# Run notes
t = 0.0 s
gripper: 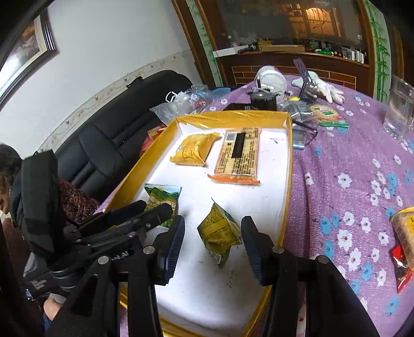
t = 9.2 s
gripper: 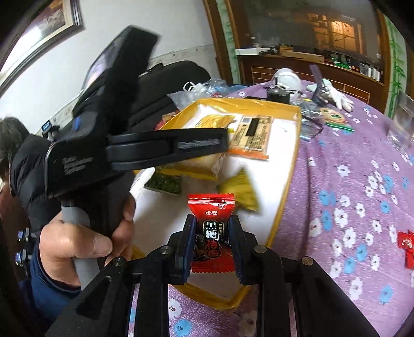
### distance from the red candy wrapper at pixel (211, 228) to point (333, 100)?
~47.9 centimetres

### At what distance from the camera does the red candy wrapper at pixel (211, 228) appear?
~11.1 centimetres

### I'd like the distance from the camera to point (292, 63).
~78.3 centimetres

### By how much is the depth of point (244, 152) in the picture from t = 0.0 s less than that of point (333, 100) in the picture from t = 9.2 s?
9.4 centimetres

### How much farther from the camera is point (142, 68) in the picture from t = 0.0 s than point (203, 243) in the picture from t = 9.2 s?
96.1 centimetres

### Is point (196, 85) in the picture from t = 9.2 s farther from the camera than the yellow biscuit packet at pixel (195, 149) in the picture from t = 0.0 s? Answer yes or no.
Yes

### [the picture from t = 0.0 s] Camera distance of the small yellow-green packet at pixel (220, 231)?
~13.5 centimetres

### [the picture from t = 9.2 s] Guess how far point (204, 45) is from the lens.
~126.5 centimetres

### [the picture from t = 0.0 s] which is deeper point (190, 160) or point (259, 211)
Point (190, 160)

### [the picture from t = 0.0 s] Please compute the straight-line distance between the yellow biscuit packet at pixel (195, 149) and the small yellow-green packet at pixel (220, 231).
~14.0 centimetres

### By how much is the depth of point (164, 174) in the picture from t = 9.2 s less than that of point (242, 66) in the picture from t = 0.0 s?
78.8 centimetres

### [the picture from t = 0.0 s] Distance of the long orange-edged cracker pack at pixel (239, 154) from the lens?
~21.7 centimetres

